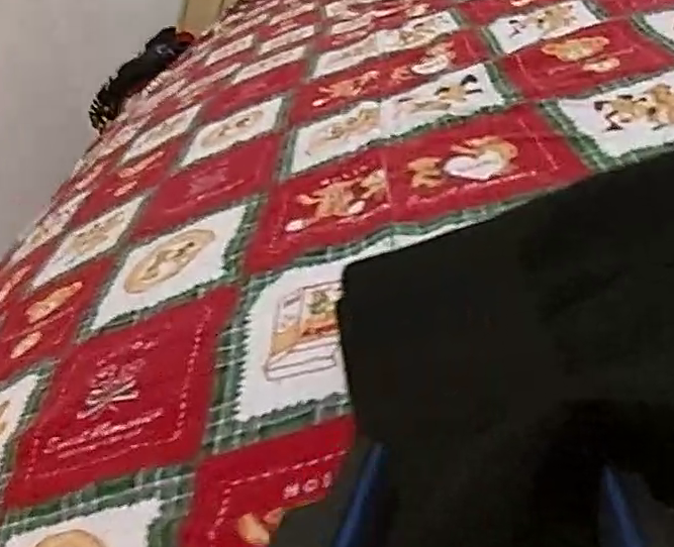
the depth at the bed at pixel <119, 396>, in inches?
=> 8.5in, roughly.
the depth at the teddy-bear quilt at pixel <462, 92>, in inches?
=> 13.2in, roughly.
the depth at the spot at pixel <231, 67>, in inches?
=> 27.2in, roughly.
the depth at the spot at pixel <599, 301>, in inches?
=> 5.3in, roughly.
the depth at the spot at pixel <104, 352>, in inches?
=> 9.7in, roughly.
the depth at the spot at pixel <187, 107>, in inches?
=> 22.0in, roughly.
